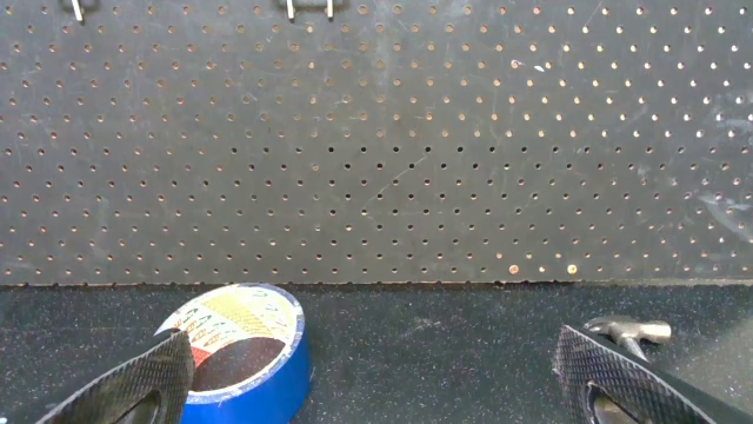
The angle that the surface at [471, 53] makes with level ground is 75°.
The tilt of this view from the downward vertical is 59°.
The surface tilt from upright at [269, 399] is 5°.
